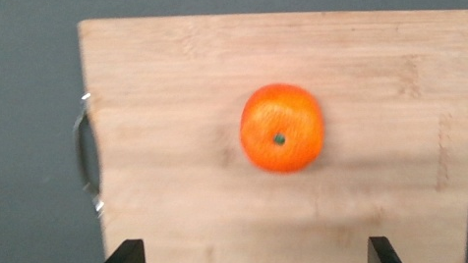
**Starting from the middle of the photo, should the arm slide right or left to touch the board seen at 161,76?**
Left

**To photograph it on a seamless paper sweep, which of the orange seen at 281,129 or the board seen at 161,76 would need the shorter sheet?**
The orange

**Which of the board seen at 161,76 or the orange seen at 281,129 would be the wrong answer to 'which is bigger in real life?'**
The orange

